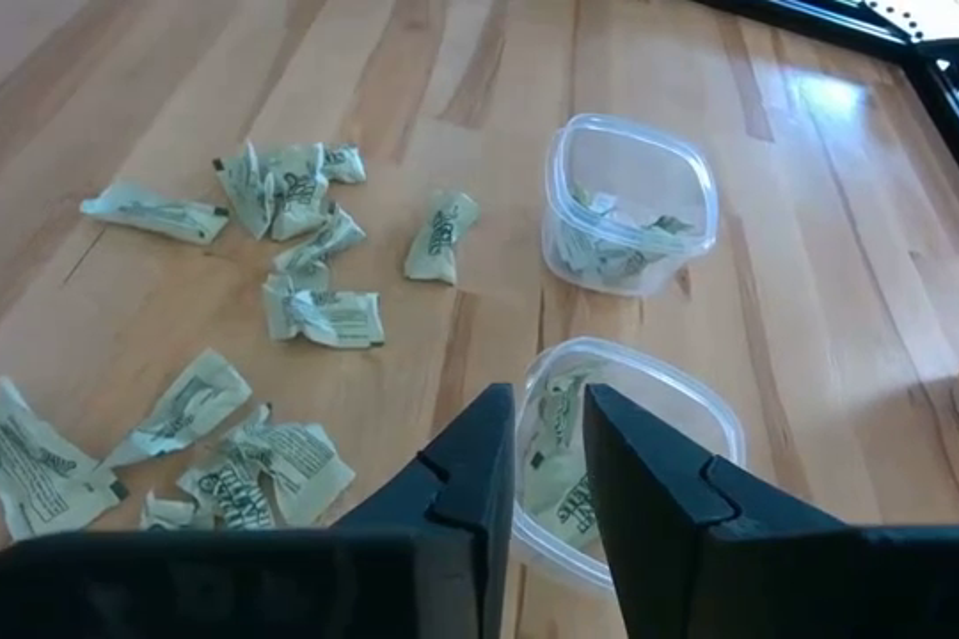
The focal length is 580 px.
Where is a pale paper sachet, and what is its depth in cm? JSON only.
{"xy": [128, 205], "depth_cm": 26.8}
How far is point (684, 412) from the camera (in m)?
0.223
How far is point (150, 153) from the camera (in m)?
0.294
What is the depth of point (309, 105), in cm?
34.2
